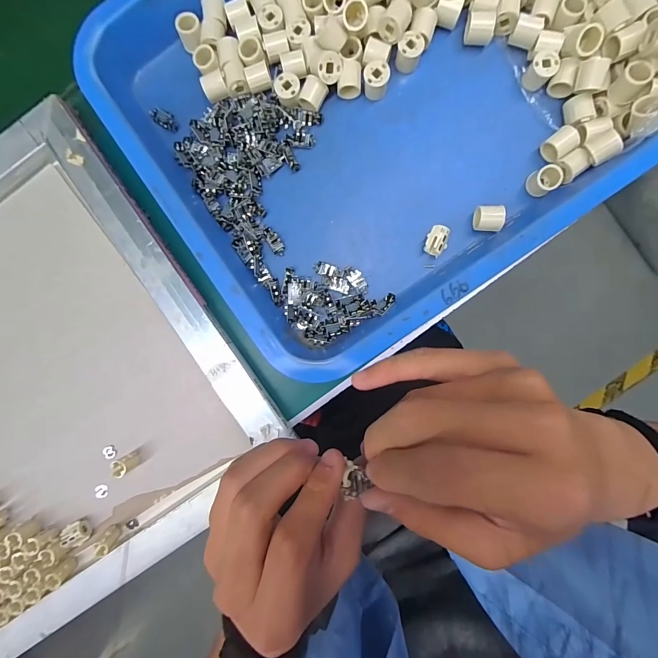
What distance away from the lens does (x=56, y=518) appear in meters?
0.31

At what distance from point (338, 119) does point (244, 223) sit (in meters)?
0.12

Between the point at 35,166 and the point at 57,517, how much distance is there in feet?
1.03

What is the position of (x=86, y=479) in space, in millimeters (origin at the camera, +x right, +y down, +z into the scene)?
(-226, 140, 317)

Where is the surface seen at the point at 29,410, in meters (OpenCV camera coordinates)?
(-0.290, 0.079, 0.331)

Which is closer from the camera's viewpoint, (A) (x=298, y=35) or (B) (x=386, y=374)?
(B) (x=386, y=374)

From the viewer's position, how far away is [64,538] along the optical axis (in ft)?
0.97

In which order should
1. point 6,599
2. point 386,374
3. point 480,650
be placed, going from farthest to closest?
1. point 6,599
2. point 480,650
3. point 386,374

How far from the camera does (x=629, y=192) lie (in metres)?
0.92

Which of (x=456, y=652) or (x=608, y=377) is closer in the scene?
(x=456, y=652)

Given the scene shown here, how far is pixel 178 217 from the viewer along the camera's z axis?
26.5 cm

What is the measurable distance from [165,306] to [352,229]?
169 millimetres

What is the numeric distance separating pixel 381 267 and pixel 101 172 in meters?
0.24

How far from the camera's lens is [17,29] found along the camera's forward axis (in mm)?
573

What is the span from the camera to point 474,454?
125 mm

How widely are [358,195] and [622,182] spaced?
0.19 meters

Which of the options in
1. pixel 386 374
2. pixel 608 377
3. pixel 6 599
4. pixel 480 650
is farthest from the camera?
pixel 608 377

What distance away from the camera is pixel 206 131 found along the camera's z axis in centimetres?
29.0

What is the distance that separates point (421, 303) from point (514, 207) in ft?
0.40

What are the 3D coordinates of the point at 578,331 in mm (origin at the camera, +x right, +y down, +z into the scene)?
(738, 8, 1015)

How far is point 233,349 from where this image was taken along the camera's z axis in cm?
28.3

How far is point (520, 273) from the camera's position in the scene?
1040 mm

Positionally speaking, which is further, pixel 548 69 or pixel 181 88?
pixel 181 88
